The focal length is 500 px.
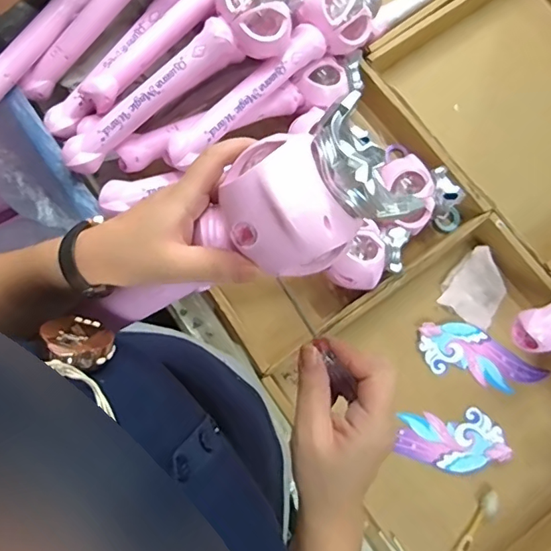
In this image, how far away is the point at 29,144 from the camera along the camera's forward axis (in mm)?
612

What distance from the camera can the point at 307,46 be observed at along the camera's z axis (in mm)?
625

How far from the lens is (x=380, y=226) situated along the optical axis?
67.5cm

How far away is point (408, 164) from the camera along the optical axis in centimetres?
66.7

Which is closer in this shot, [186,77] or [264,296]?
[186,77]

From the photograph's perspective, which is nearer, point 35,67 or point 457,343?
point 35,67

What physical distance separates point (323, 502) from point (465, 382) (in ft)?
1.437

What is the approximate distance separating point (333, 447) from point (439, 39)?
0.692 meters

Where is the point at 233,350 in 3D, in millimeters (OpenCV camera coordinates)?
(-60, 97, 688)

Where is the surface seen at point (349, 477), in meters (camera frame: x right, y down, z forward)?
(0.044, 0.125, 0.344)

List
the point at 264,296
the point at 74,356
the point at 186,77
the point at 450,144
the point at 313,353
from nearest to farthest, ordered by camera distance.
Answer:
the point at 74,356, the point at 313,353, the point at 186,77, the point at 264,296, the point at 450,144

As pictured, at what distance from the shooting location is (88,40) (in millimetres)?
616

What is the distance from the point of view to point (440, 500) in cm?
71.4

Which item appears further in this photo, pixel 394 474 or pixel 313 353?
pixel 394 474

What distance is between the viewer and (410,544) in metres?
0.698

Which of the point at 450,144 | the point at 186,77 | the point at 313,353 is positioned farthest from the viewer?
the point at 450,144

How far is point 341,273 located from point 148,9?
0.448 meters

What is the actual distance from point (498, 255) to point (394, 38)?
0.345 m

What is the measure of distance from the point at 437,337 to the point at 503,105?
35.6 cm

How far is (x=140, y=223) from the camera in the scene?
30.3 centimetres

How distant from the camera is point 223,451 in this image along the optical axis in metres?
0.341

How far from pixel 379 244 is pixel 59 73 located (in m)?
0.490

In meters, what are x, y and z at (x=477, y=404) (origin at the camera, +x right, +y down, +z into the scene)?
(0.260, 0.163, 0.723)
